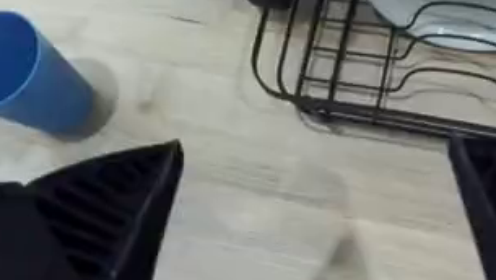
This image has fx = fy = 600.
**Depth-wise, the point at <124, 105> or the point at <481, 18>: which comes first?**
point at <481, 18>

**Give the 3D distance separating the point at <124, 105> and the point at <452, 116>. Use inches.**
10.8

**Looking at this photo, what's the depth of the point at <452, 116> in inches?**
17.8

